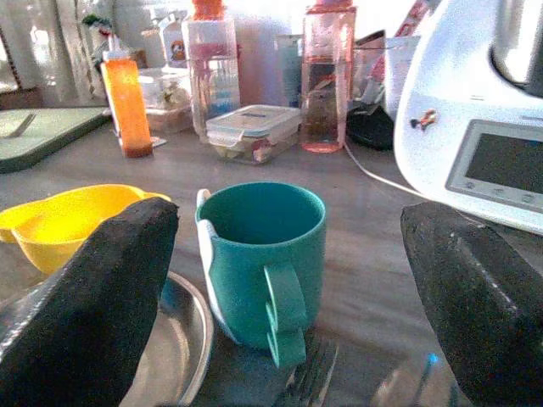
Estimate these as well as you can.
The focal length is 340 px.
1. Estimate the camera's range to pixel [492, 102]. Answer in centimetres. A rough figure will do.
It's about 35 cm away.
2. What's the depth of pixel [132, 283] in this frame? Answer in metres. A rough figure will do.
Pixel [132, 283] sits about 0.07 m away.
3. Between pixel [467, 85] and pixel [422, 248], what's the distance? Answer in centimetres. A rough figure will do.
~36 cm
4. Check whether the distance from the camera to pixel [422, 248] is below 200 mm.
Yes
